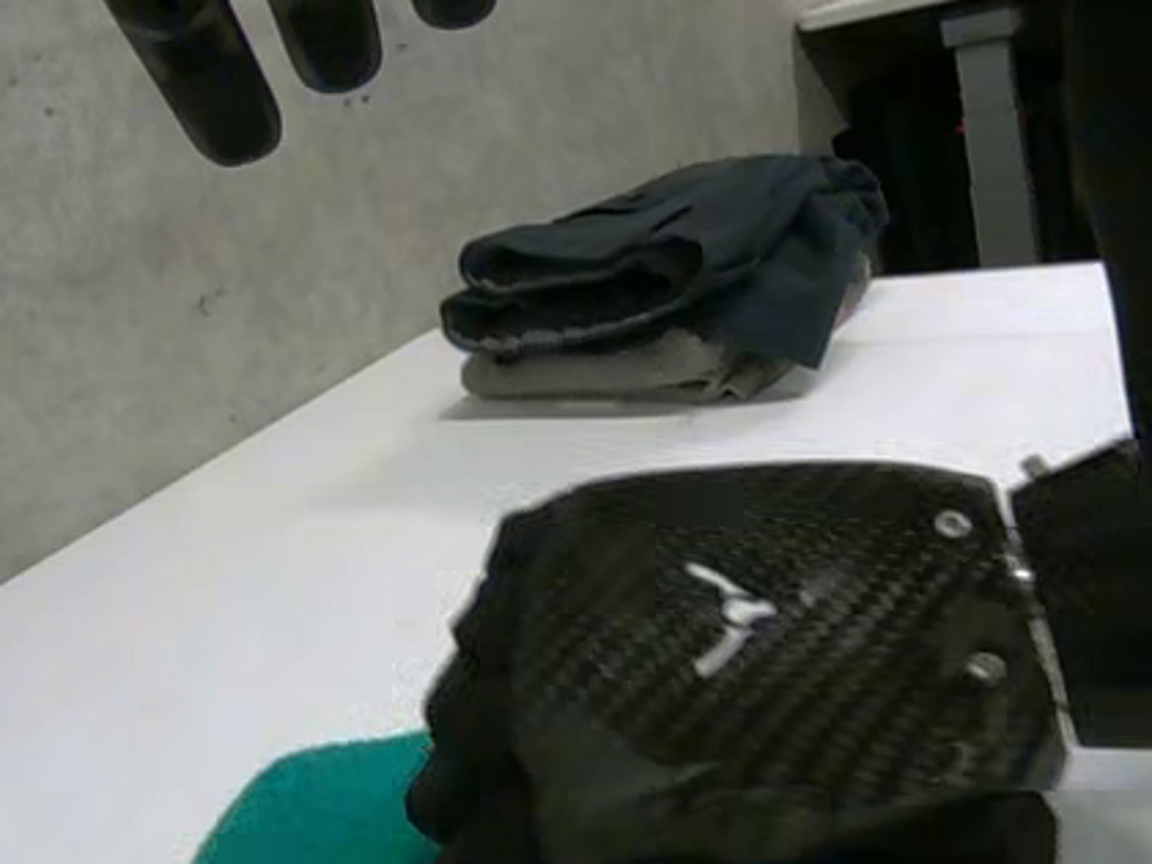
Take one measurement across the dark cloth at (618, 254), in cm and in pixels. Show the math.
Real size: about 23.9 cm
Opposite edges: (466, 249), (858, 262)
Apparent size = sqrt((858 - 466)^2 + (262 - 249)^2) = 392 px
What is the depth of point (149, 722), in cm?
46.1
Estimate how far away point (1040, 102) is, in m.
1.73
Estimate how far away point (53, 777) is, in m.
0.44
